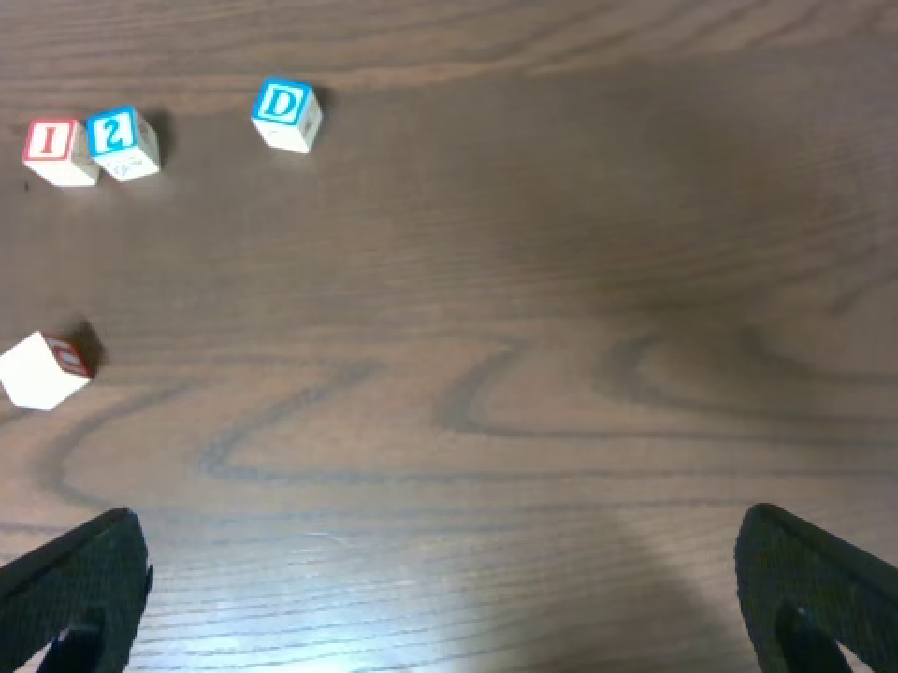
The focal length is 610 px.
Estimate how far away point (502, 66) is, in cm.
39.4
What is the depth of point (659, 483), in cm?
32.5
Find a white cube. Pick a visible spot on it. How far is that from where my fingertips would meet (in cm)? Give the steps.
Where the fingertips would meet: at (430, 556), depth ≈ 9.5 cm
White cube: at (40, 367), depth ≈ 33.6 cm
Ahead = object depth - fingertip depth = 33.6 - 9.5 = 24.1 cm
Right of the fingertips ≈ -21.8 cm
Down from the fingertips ≈ -1.6 cm
Total distance = √(ahead² + right² + down²) = √(24.1² + (-21.8)² + (-1.6)²) = 32.5 cm
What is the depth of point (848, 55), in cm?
37.9
